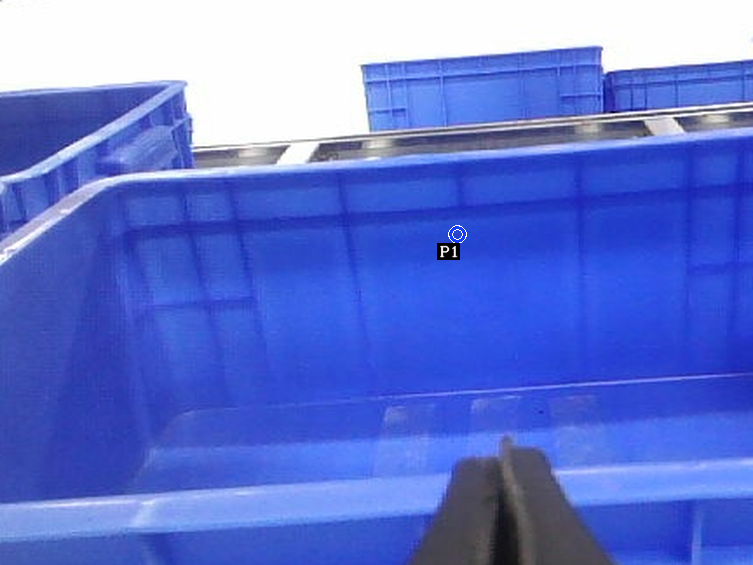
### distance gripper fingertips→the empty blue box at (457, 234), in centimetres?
40.4

